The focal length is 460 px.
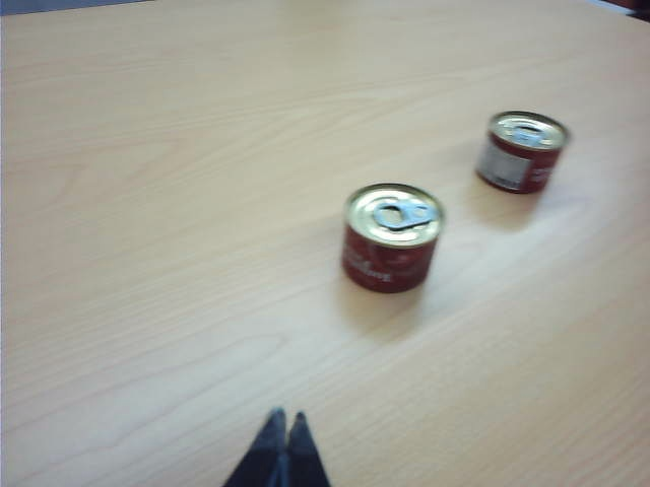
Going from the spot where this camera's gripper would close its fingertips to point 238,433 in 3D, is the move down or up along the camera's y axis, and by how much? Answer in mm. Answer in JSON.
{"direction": "down", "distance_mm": 42}

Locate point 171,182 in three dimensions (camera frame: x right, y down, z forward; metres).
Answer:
(-0.114, -0.044, 0.323)

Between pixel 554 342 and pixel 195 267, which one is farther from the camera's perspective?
pixel 195 267

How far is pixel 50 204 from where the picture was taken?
0.298 meters

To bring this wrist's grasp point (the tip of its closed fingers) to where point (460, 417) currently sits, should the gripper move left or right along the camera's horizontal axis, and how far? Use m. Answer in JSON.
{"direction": "right", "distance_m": 0.065}

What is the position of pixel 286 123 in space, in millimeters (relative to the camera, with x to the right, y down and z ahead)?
(-40, -104, 394)

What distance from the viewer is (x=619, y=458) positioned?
0.636 ft

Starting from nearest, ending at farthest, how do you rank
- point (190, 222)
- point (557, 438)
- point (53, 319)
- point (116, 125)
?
1. point (557, 438)
2. point (53, 319)
3. point (190, 222)
4. point (116, 125)

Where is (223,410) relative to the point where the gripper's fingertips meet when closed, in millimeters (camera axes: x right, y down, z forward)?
(-39, 34, 107)

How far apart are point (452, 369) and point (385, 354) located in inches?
1.28

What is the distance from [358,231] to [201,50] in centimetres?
37.1

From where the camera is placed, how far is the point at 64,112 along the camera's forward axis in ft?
1.273

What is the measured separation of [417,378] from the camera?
217mm

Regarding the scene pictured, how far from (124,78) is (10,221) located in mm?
212

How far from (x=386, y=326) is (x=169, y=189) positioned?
17.9 cm

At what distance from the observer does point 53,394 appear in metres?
0.204

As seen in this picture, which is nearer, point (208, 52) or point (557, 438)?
point (557, 438)

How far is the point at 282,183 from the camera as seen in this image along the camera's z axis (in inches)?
13.00

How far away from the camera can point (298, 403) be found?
206 millimetres

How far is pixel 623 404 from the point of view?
213 millimetres

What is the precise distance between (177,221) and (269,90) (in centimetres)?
20.0

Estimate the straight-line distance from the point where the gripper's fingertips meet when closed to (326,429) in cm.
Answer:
11.1

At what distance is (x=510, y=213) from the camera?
317mm

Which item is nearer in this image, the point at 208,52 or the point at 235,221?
the point at 235,221

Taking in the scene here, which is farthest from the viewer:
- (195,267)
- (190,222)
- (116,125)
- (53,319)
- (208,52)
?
(208,52)

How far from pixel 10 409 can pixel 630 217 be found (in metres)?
0.374

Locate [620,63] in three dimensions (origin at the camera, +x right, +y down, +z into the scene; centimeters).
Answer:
(33.5, -21.2, 54.0)
